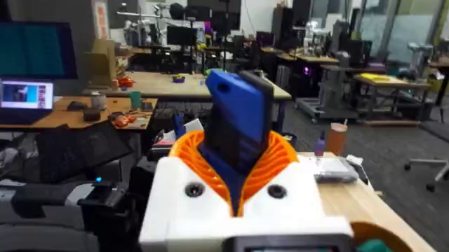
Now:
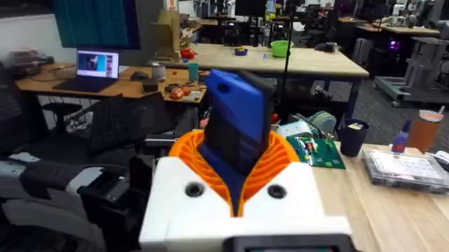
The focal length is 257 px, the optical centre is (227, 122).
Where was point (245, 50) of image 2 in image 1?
[183, 77]
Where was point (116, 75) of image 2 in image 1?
[50, 106]
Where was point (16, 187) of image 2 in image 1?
[5, 211]
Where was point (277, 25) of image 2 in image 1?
[210, 55]
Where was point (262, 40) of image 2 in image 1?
[195, 67]
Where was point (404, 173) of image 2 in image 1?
[324, 170]
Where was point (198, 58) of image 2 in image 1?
[137, 86]
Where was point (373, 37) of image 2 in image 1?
[291, 65]
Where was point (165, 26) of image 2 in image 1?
[101, 55]
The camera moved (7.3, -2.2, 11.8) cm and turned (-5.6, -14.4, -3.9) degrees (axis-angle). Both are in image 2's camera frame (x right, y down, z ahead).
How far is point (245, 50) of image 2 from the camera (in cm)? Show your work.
Match in image 1: (183, 77)
Lens distortion: small
Corrected for the turn = (183, 77) rotated by (5.6, 14.4, 3.9) degrees = (252, 50)
Parallax in x = 252 - 245 = 7 px, too small to triangulate
Estimated depth ≈ 262.7 cm
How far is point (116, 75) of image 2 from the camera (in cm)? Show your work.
Match in image 1: (50, 106)
Lens distortion: small
Corrected for the turn = (50, 106) rotated by (5.6, 14.4, 3.9) degrees = (133, 75)
Parallax in x = 133 - 116 = 17 px
Pixels from centre = 133 - 227 = -94 px
Depth = (focal length * move right - pixels from centre * move ahead) / parallax = (257 * 7.3 - (-94) * 11.8) / 17 = (1876.1 - (-1109.2)) / 17 = 2985.3 / 17 = 175.6 cm
